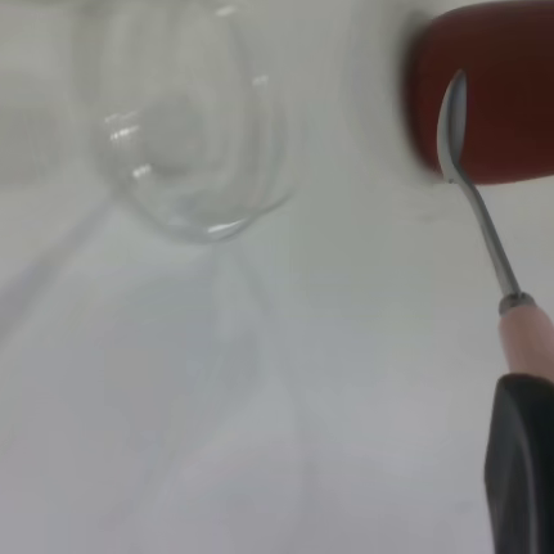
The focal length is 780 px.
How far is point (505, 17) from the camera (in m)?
0.381
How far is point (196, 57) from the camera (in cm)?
26.9
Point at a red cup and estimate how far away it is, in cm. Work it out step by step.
Pixel: (539, 59)
Opposite edges: (503, 3), (525, 179)
Apparent size = sqrt((525 - 503)**2 + (179 - 3)**2) = 177 px
Real size ~ 8.7 cm
Distance = focal length * real size / apparent size = 780 * 8.7 / 177 = 38.3 cm
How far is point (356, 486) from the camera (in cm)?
35.9
